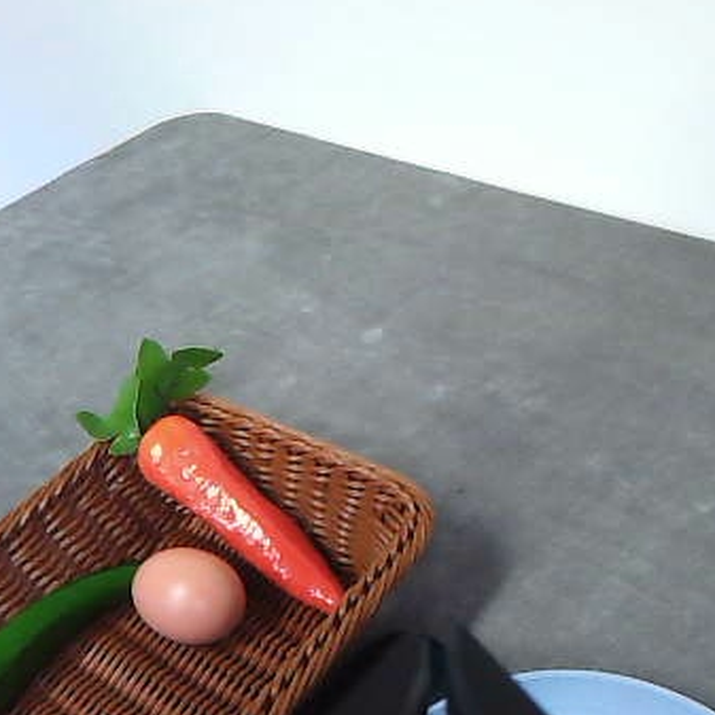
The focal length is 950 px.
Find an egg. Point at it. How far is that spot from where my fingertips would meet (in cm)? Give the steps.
Where the fingertips would meet: at (440, 657), depth ≈ 12.3 cm
Egg: at (187, 590), depth ≈ 44.0 cm
Forward = object depth - fingertip depth = 44.0 - 12.3 = 31.7 cm
Right of the fingertips ≈ -11.4 cm
Down from the fingertips ≈ 4.5 cm
Distance = sqrt(forward^2 + right^2 + down^2) = sqrt(31.7^2 + (-11.4)^2 + 4.5^2) = 34.0 cm
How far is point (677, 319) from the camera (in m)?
0.626
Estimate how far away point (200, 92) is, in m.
0.969
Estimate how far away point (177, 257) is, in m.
0.776
